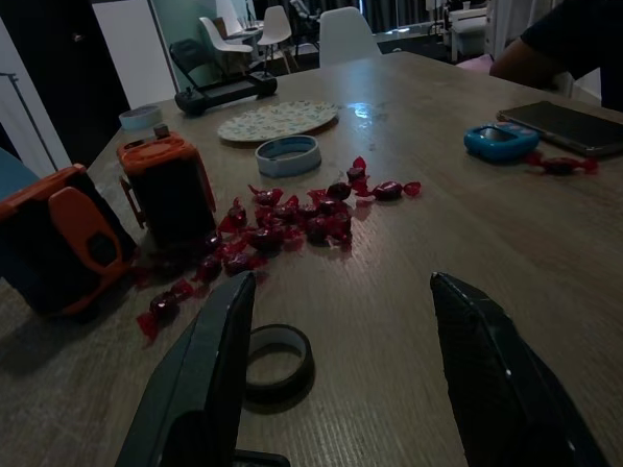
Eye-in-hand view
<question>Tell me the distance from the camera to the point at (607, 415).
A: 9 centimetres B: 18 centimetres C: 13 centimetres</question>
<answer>B: 18 centimetres</answer>
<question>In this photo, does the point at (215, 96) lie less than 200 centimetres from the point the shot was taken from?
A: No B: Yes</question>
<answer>B: Yes</answer>
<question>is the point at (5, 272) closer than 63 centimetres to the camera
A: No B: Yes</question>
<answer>B: Yes</answer>
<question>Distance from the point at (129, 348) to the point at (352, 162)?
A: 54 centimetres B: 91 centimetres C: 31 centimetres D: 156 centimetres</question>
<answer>C: 31 centimetres</answer>
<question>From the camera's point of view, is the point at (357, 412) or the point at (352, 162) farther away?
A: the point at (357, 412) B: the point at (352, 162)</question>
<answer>B: the point at (352, 162)</answer>
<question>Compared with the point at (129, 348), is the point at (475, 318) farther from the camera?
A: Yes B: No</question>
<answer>B: No</answer>
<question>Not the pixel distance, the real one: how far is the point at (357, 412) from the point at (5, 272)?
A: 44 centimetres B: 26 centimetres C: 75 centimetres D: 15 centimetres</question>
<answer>B: 26 centimetres</answer>
